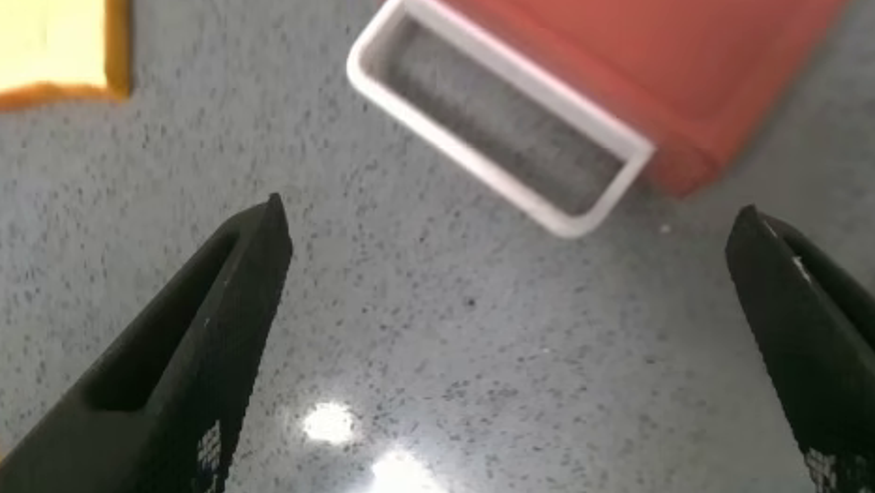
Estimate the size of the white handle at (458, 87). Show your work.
Real span ≈ 14.8 cm
Opposite edges: (368, 25), (617, 198)
Span in the image = √((617 - 368)² + (198 - 25)²) = 303 px
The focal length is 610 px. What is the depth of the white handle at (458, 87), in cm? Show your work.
Depth = focal length × real span / span in the image = 610 × 14.8 / 303 = 29.8 cm
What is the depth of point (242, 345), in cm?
10.1
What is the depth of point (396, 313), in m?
0.33
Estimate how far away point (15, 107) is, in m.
0.36
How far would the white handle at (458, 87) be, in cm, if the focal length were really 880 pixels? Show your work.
Depth = focal length × real span / span in the image = 880 × 14.8 / 303 = 43.0 cm
